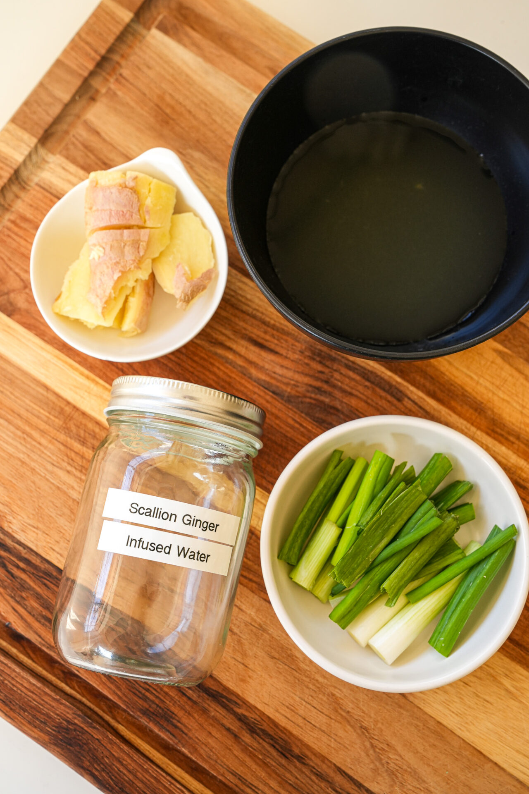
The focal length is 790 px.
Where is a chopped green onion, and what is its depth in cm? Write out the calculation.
Position in the image: (468, 596)
Opposite edges: (436, 649), (499, 529)
Apparent size = √((499 − 436)² + (649 − 529)²) = 136 px
Actual size ≈ 6.0 cm
Depth = focal length × actual size / apparent size = 790 × 6.0 / 136 = 34.9 cm
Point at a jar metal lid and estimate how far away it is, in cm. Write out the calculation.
Position in the image: (186, 403)
Opposite edges: (113, 387), (263, 419)
Apparent size = √((263 − 113)² + (419 − 387)²) = 153 px
Actual size ≈ 6.5 cm
Depth = focal length × actual size / apparent size = 790 × 6.5 / 153 = 33.6 cm
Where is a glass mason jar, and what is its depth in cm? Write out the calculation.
Position in the image: (160, 534)
Opposite edges: (129, 676), (194, 386)
Apparent size = √((194 − 129)² + (676 − 386)²) = 297 px
Actual size ≈ 13.1 cm
Depth = focal length × actual size / apparent size = 790 × 13.1 / 297 = 34.8 cm
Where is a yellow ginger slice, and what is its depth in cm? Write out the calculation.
Position in the image: (186, 259)
Opposite edges: (180, 307), (191, 212)
Apparent size = √((191 − 180)² + (307 − 212)²) = 96 px
Actual size ≈ 4.5 cm
Depth = focal length × actual size / apparent size = 790 × 4.5 / 96 = 37.0 cm
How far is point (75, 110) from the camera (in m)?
0.400
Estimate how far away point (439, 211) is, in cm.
37.4
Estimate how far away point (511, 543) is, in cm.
35.2
